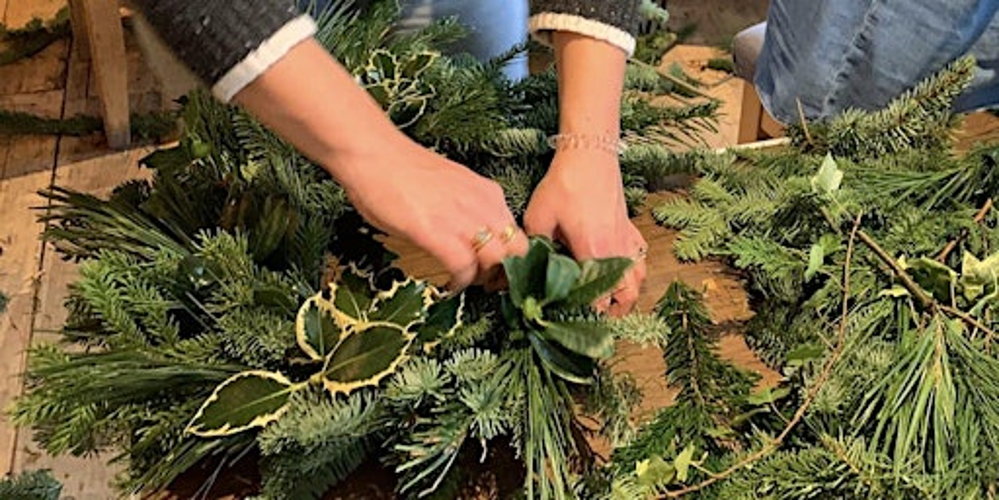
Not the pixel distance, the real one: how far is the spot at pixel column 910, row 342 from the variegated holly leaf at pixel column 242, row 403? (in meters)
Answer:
0.496 m.
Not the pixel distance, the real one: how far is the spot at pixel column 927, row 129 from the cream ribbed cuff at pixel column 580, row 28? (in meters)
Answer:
0.327 m.
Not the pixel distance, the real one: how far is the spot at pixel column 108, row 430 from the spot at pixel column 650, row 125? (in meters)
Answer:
0.540 m.
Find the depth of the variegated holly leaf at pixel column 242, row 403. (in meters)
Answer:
1.250 m.
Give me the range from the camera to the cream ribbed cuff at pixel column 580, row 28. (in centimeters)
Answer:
142.6 cm.
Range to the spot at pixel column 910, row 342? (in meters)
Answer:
1.322 m.
